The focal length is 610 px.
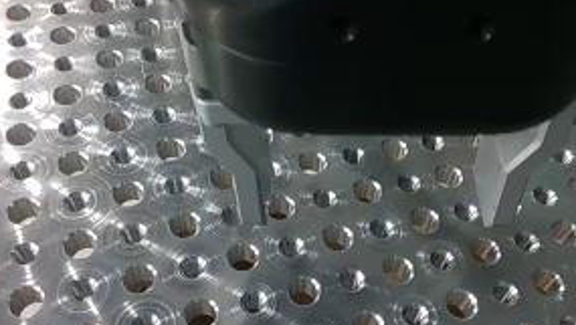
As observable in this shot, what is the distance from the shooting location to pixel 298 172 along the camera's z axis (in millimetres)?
195

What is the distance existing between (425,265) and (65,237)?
103 millimetres

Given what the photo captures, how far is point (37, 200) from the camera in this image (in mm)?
184

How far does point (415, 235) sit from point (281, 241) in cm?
4.1

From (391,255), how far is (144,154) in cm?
8.3

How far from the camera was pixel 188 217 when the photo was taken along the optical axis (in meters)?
0.184

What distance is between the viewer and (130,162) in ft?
0.636

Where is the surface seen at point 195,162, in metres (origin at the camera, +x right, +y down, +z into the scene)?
(-0.029, 0.000, 0.195)

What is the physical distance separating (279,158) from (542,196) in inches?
3.45

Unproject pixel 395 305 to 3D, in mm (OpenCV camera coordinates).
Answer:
(30, 40, 170)

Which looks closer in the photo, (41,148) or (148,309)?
(148,309)

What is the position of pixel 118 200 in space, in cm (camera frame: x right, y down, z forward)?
(-5.0, 1.2, 18.7)

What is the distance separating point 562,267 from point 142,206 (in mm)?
127

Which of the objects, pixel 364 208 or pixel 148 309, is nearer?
pixel 148 309

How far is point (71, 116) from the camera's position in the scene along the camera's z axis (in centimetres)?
20.3

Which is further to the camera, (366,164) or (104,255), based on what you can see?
(366,164)

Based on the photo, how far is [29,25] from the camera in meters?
0.226

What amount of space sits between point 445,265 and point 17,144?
0.445 ft

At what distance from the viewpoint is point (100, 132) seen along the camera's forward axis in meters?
0.200

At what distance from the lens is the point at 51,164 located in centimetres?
19.2

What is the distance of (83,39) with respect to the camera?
0.224m
